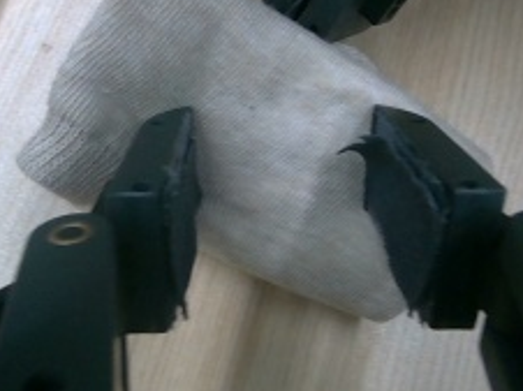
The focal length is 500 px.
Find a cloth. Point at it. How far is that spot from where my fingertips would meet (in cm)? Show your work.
Where the fingertips would meet: pixel (290, 190), depth ~ 11.4 cm
Cloth: pixel (183, 45), depth ~ 10.1 cm
Ahead = object depth - fingertip depth = 10.1 - 11.4 = -1.3 cm
Right of the fingertips ~ -2.2 cm
Down from the fingertips ~ -3.0 cm
Distance = sqrt(ahead**2 + right**2 + down**2) = sqrt((-1.3)**2 + (-2.2)**2 + (-3.0)**2) = 3.9 cm
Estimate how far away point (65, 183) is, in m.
0.095
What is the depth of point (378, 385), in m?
0.118
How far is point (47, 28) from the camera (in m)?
0.137
